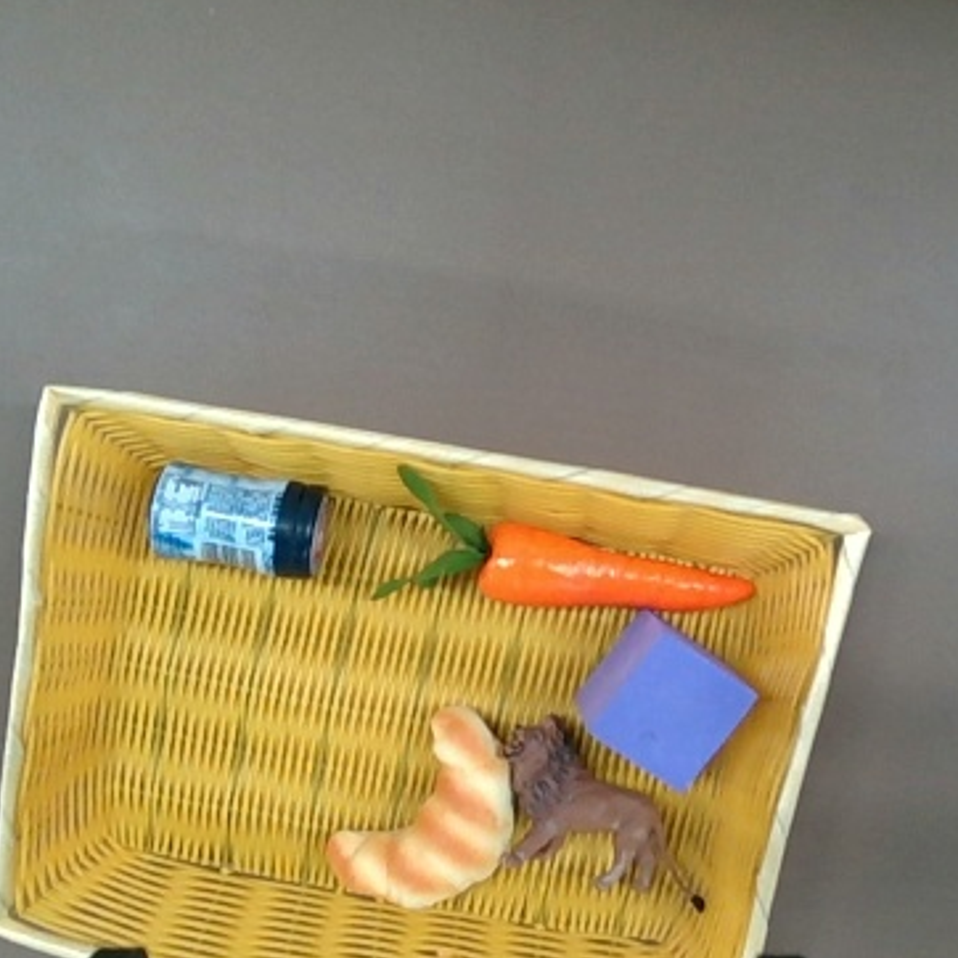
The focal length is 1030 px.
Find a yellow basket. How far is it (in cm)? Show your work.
Pixel: (215, 718)
Edges: (16, 668), (794, 802)
Apparent size = √((794 − 16)² + (802 − 668)²) = 789 px
Physical size ≈ 38.3 cm
Depth = focal length × physical size / apparent size = 1030 × 38.3 / 789 = 50.0 cm
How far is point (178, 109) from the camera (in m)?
0.510
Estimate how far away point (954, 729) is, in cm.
56.2
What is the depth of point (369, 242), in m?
0.521
